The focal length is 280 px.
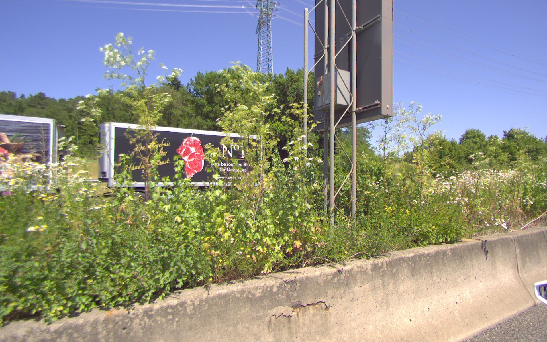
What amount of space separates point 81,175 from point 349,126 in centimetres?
282

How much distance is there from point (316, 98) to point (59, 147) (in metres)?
2.77

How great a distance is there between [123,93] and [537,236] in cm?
528

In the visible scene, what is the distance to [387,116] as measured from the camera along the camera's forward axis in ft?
10.7

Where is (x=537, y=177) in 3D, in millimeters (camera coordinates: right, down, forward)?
(4570, 71, 4896)

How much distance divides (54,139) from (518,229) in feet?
17.6

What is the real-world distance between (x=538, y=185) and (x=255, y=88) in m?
5.19

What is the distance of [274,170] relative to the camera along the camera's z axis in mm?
3628

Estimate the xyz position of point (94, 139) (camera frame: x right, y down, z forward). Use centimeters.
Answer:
(-141, -25, 218)

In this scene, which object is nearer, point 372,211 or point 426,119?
point 372,211

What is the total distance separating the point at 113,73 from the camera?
213 cm

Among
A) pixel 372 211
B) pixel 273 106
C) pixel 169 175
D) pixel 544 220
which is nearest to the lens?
pixel 169 175

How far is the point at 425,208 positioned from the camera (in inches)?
137

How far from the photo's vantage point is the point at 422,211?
10.7ft

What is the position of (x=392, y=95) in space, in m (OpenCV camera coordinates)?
(1.32, -0.84, 3.16)

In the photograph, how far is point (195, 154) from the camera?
1.92m

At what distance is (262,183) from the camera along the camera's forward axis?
3.54 metres

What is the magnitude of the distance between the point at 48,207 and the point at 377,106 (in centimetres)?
318

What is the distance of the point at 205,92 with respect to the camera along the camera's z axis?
2.42 metres

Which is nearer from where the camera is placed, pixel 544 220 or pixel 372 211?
pixel 372 211

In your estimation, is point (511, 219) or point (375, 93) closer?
point (375, 93)

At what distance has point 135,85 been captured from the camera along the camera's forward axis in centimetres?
206

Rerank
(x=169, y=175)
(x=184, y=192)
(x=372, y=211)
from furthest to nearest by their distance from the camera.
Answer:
(x=372, y=211) → (x=184, y=192) → (x=169, y=175)
